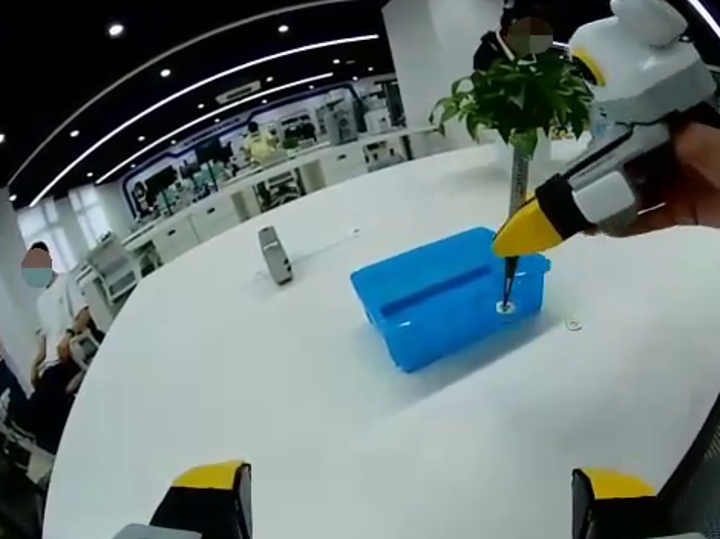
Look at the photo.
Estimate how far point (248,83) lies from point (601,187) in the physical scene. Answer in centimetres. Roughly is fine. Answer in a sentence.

The actual distance between point (601,187) and point (248,83) is close to 574 cm.

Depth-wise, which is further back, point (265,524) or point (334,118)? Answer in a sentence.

Seen from the camera, of point (265,524) and point (334,118) the further one is point (334,118).

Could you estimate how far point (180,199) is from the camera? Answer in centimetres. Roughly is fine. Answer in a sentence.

Relative to the camera, point (180,199) sits at a depth of 470 cm.

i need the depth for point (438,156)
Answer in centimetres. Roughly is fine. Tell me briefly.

Measured from the camera, point (438,156) is 111 cm away.

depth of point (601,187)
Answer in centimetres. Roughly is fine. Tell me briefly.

Point (601,187) lies at roughly 12 cm from the camera.

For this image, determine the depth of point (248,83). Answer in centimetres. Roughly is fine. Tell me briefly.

The range from the camera to point (248,83) is 452 cm.

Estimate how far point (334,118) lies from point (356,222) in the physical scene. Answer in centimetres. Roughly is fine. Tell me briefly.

Point (356,222) and point (334,118) are 279 cm apart.

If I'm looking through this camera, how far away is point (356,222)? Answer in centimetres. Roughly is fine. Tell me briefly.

The photo places point (356,222) at a depth of 67 cm.

